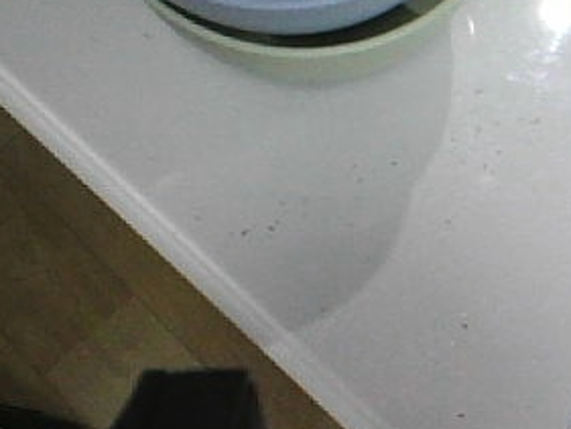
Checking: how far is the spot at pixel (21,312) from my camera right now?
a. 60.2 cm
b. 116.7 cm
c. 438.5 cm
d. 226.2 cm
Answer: b
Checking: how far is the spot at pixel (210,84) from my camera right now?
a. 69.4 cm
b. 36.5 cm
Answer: b
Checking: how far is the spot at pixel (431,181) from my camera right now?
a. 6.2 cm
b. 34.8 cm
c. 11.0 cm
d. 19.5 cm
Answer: b
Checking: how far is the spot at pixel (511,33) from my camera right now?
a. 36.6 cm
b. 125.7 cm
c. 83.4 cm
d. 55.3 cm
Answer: a
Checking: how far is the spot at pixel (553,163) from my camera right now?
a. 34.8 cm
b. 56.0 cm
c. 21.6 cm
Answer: a
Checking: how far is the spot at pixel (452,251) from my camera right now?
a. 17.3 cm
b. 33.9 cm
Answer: b
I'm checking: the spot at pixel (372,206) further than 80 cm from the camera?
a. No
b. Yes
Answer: a
